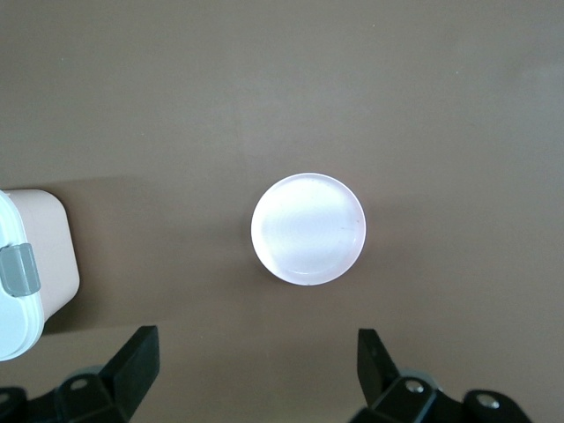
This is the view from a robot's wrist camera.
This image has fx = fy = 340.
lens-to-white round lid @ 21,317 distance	431 mm
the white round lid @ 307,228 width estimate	186 mm
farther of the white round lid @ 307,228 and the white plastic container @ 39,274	The white round lid
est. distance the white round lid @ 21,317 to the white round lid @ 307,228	413 mm
